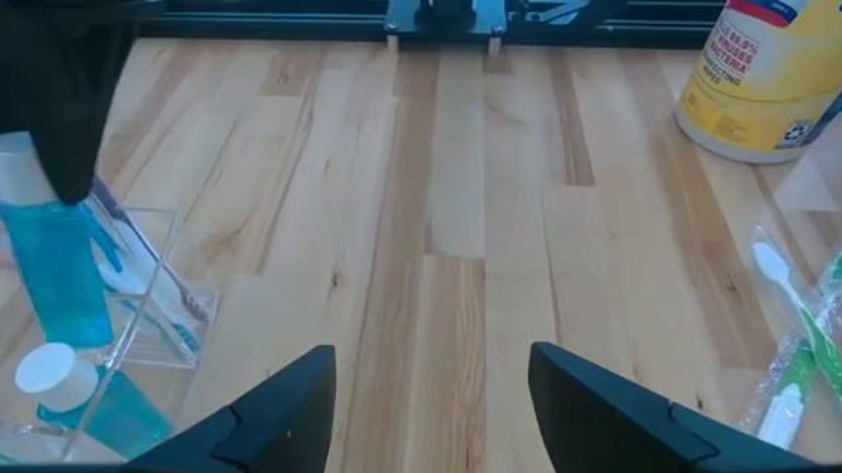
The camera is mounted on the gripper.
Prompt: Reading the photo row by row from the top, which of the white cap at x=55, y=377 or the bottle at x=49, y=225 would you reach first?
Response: the bottle

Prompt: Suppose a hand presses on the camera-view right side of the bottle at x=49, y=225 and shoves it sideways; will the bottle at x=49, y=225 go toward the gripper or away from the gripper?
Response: away from the gripper

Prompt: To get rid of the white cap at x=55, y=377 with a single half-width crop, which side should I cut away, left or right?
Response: left

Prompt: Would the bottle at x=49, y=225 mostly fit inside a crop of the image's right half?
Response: no

